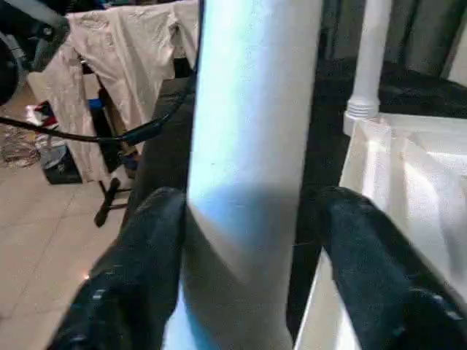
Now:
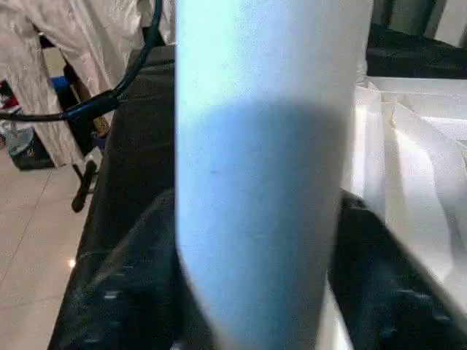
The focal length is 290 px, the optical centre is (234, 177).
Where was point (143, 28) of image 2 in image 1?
[174, 59]
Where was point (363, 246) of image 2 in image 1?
on the gripper
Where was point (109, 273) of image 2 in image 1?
on the gripper
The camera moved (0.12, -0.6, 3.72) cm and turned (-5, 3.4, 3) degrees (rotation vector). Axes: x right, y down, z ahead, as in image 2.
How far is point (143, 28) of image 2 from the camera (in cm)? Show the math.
Same point in image 1: (174, 59)
Lens distortion: small
Corrected for the turn = (174, 59) rotated by (5, -3.4, -3) degrees = (146, 30)
Parallax in x = 146 − 143 = 3 px, too small to triangulate
Depth by eye ≈ 100.0 cm
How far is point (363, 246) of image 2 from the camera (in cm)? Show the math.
Same point in image 1: it moves with the camera, so can't triangulate
Depth by eye ≈ 7.1 cm
